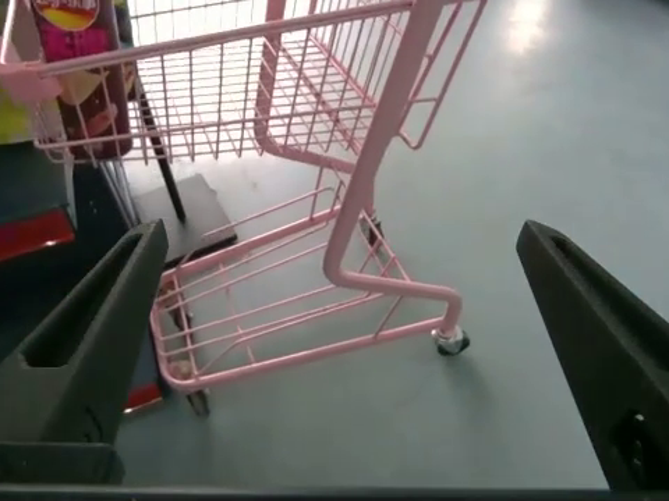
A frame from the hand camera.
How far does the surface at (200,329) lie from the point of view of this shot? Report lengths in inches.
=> 39.8
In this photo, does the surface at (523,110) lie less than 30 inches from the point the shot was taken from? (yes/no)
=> No
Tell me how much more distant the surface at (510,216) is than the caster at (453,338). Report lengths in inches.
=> 13.8
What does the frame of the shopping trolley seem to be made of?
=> Metal
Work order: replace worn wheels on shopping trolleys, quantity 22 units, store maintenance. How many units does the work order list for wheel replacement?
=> 22 units
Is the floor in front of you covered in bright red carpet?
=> No, the floor is a smooth, plain grey-green surface.
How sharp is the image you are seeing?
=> The image is somewhat soft and slightly blurry, without crisp fine detail.
